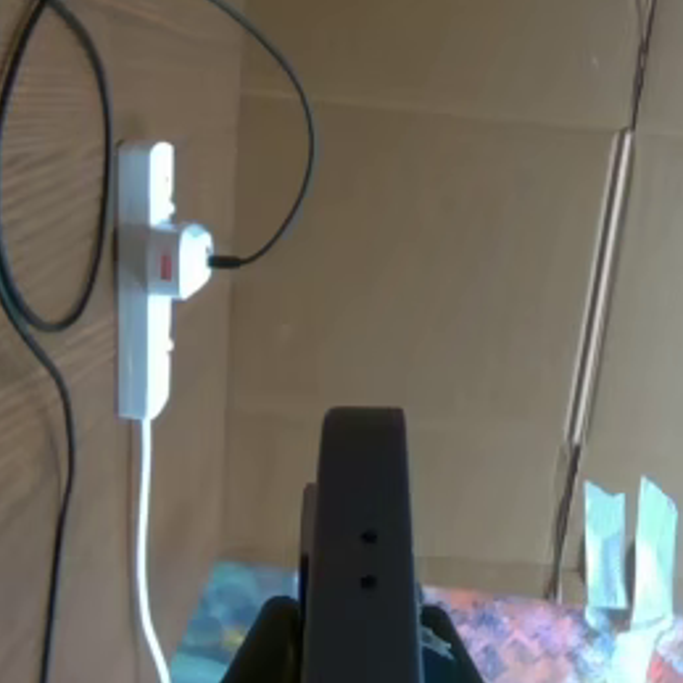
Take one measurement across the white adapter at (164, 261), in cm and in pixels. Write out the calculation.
Real size: about 20.2 cm
Edges: (164, 143), (164, 404)
Size in pixels = 404 - 143 = 261 px
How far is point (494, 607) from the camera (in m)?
1.122
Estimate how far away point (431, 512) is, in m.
1.089
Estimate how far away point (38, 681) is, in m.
0.540
